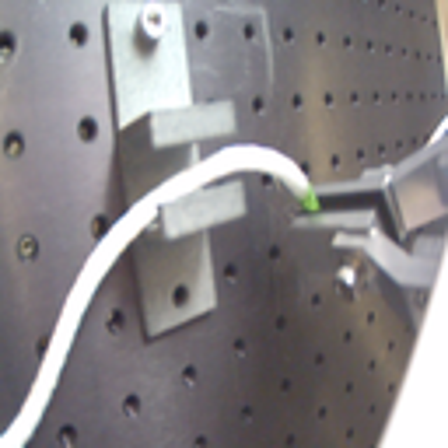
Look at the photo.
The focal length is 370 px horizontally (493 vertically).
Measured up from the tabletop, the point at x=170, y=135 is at 29 mm.
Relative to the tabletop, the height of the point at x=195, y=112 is 29 mm.
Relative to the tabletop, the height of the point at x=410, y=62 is 0 mm.
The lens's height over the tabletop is 119 mm.
